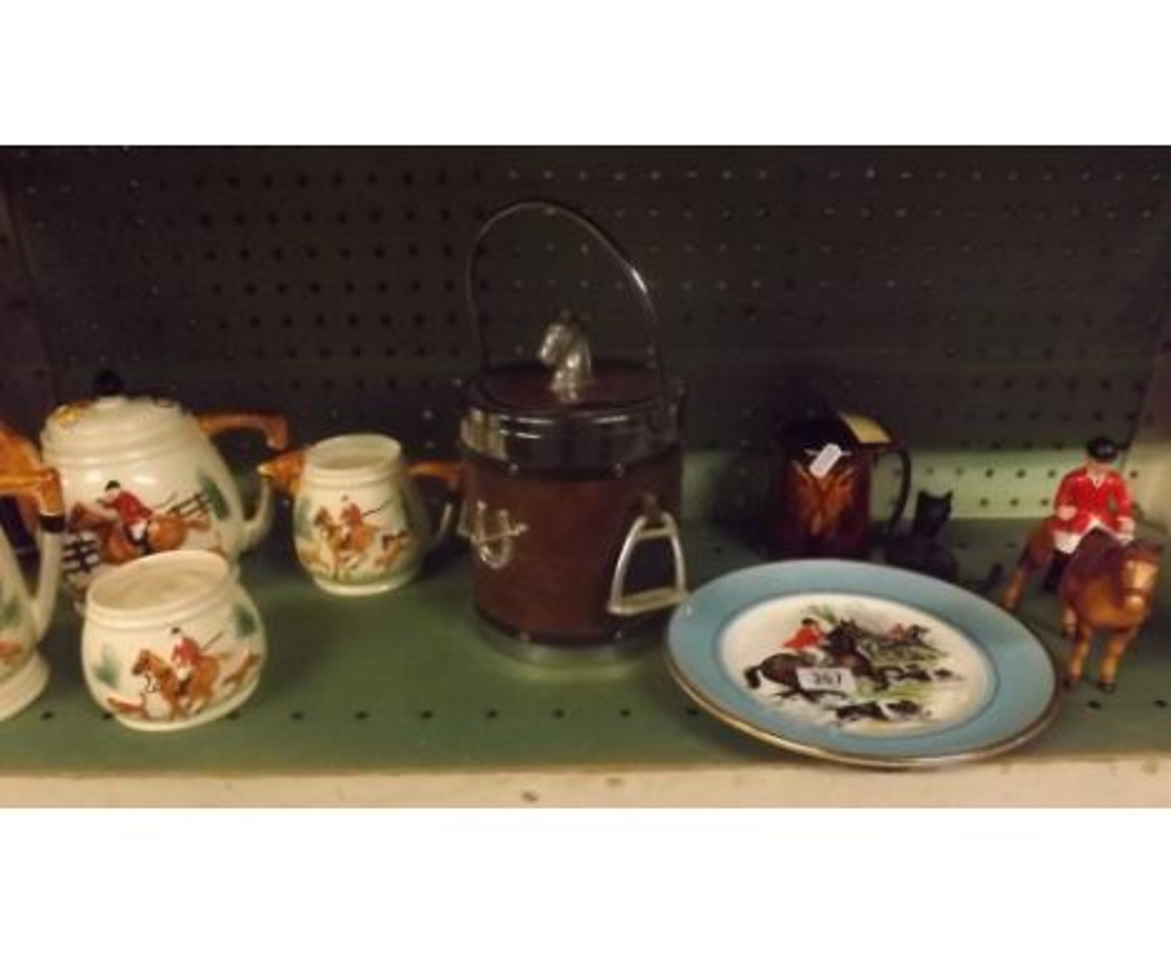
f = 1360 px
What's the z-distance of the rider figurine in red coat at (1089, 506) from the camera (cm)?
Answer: 95.5
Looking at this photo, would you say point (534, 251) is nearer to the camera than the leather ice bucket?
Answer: No.
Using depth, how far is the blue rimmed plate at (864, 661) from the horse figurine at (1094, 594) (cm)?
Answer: 15.2
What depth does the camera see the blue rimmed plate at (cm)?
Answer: 90.8
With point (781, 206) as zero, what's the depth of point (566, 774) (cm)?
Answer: -21.2
